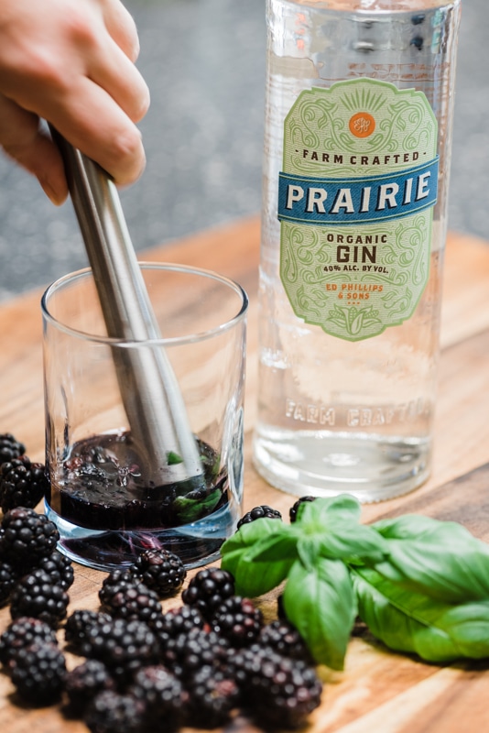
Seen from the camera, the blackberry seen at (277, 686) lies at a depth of 551 mm.
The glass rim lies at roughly 603 mm from the camera.
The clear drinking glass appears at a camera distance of 677 mm.
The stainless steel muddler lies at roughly 631 mm from the camera.
